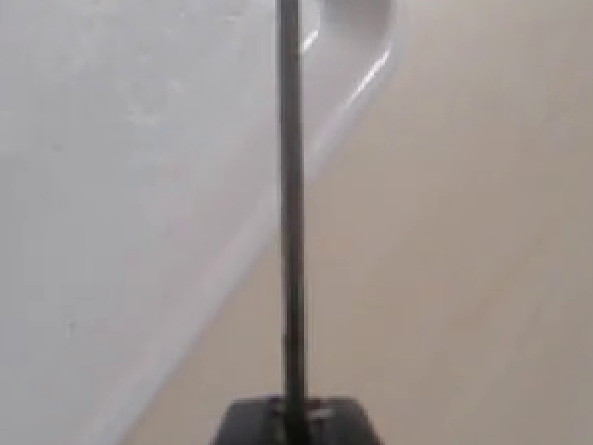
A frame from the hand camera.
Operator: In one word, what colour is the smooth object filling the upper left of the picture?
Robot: White
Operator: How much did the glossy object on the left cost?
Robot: Can't tell from a photo.
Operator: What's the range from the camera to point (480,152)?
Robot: approximately 10.6 in
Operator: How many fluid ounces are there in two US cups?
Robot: Two US cups equal 16 US fluid ounces.
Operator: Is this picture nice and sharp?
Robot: No, it looks soft and somewhat blurry.
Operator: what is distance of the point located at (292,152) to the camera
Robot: approximately 8.7 in
